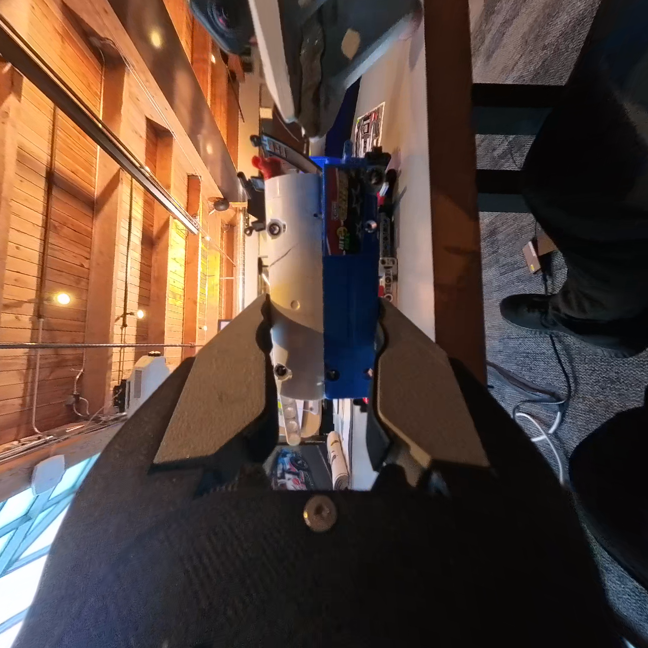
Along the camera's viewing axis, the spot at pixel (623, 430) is 0.190 meters out.
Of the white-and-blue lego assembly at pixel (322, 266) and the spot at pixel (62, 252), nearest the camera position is the white-and-blue lego assembly at pixel (322, 266).
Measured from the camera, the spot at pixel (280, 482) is 0.764 meters away.
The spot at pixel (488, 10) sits 1.140 meters from the camera.
